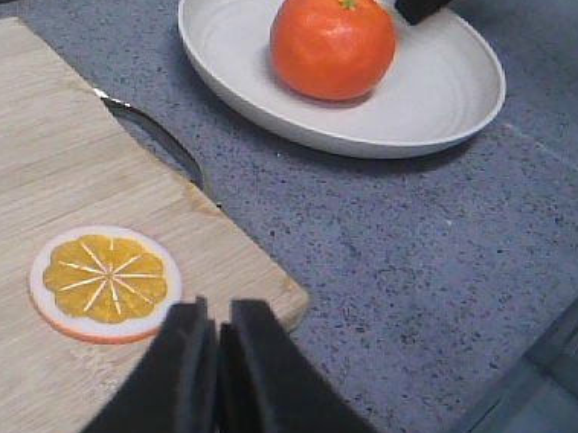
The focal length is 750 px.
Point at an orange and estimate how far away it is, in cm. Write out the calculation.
Position in the image: (333, 35)
Edge pixels: (270, 41), (395, 41)
Size in pixels = 395 − 270 = 125 px
Actual size ≈ 7.2 cm
Distance from the camera = focal length × actual size ÷ size in pixels = 750 × 7.2 ÷ 125 = 43.2 cm
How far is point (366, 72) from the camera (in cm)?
42.8
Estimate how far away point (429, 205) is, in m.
0.391
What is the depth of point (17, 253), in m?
0.300
